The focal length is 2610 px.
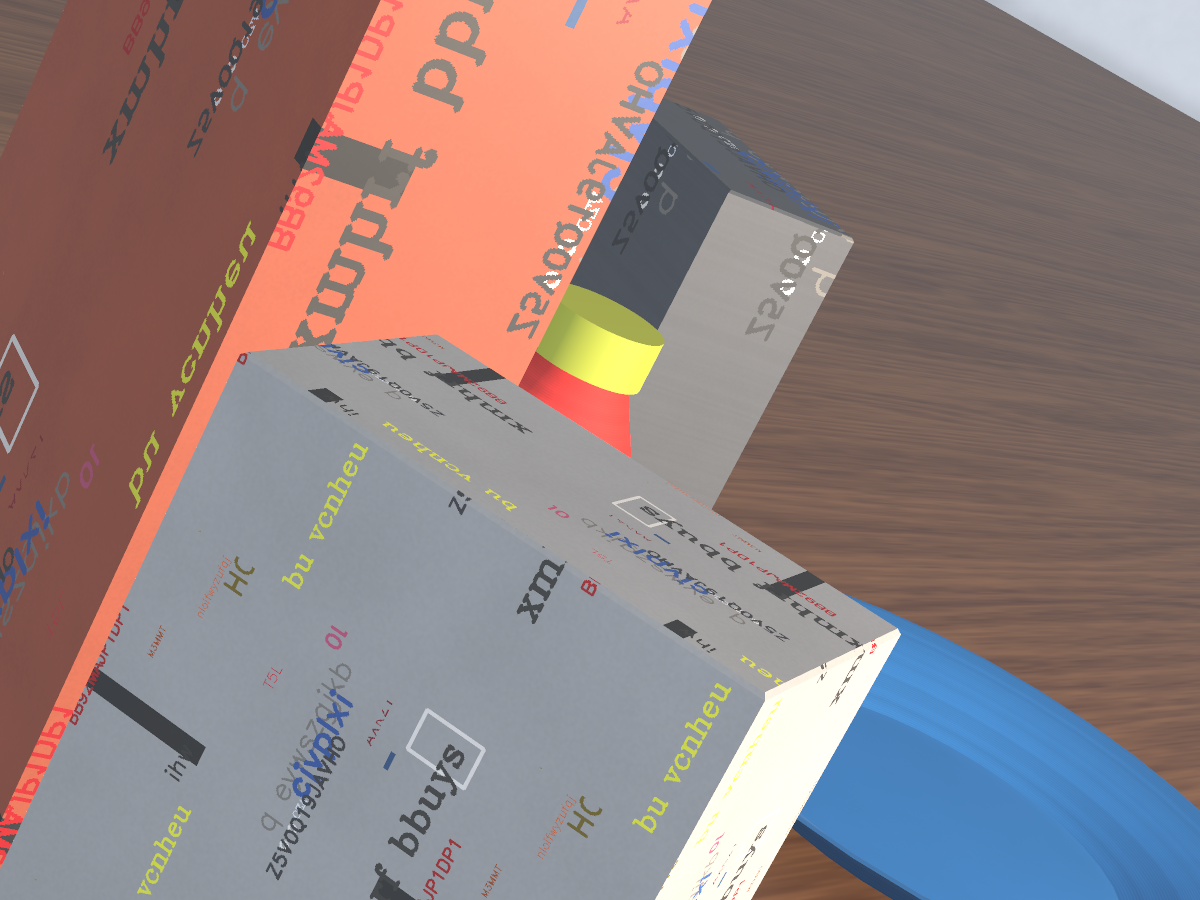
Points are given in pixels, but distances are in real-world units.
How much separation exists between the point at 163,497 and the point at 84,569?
28mm

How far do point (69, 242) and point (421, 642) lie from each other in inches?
7.89

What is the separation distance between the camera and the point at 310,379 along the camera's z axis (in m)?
0.40

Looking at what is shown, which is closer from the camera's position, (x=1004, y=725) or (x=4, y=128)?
(x=1004, y=725)

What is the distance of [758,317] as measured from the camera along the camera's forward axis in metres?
0.68

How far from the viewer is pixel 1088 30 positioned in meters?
4.34

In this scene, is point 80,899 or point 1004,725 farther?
point 1004,725

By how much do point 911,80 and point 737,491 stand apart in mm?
1775

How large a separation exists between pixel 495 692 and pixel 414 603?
1.8 cm

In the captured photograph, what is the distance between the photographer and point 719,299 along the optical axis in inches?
26.33

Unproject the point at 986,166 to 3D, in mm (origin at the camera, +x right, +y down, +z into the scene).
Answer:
(354, -260, 2391)

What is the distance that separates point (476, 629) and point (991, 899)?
42.6 centimetres

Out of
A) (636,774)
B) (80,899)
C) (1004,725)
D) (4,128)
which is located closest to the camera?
(636,774)

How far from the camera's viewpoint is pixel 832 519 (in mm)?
1080

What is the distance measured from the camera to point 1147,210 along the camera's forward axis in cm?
268.5

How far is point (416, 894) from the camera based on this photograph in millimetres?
390

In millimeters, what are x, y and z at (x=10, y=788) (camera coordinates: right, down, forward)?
(-114, 66, 506)

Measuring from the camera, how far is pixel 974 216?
6.777 feet

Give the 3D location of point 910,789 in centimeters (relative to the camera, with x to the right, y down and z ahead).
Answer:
(9.8, 10.7, 82.4)

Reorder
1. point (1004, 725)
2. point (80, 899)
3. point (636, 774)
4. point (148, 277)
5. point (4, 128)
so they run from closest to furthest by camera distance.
1. point (636, 774)
2. point (80, 899)
3. point (148, 277)
4. point (1004, 725)
5. point (4, 128)

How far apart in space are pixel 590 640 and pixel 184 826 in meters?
0.08

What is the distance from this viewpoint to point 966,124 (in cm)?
262.5
